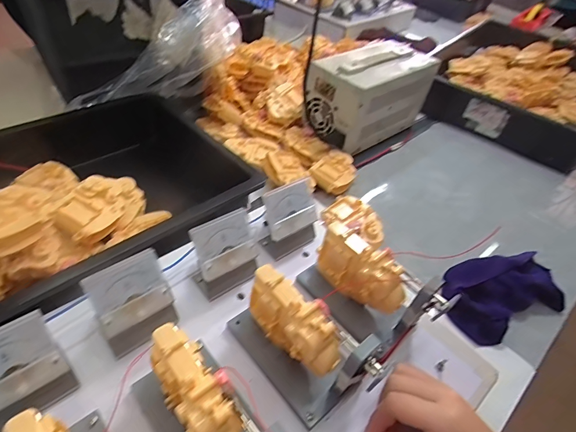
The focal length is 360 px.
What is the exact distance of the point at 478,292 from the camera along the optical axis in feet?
1.572

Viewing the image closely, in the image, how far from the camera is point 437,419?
273mm

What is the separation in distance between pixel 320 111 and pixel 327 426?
535 mm

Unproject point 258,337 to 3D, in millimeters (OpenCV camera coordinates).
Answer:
(-29, 118, 346)

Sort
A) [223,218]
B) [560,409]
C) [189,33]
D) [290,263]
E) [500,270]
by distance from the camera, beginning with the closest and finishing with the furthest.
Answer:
[223,218] → [290,263] → [500,270] → [189,33] → [560,409]

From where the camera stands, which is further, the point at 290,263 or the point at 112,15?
the point at 112,15

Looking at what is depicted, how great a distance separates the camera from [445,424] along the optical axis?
27.1cm

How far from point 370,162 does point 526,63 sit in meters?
0.740

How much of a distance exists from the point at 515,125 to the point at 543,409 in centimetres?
130.7

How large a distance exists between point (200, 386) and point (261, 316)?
0.345 ft

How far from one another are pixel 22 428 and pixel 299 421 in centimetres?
20.3

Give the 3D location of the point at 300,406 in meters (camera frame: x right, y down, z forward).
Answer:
(0.010, 0.167, 0.314)

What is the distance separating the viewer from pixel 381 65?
661mm

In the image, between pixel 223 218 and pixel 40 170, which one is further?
pixel 40 170

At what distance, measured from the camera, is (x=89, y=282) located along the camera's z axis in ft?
0.948

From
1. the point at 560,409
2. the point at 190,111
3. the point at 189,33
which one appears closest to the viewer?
the point at 189,33

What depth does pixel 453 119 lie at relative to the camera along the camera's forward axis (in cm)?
86.2

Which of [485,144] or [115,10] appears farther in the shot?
[485,144]

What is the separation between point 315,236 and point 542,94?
776mm

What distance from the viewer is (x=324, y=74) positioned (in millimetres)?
644

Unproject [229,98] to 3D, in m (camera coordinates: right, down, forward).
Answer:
(-0.115, -0.229, 0.691)

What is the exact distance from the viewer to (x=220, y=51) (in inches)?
23.97

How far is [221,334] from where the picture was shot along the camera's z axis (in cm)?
35.0
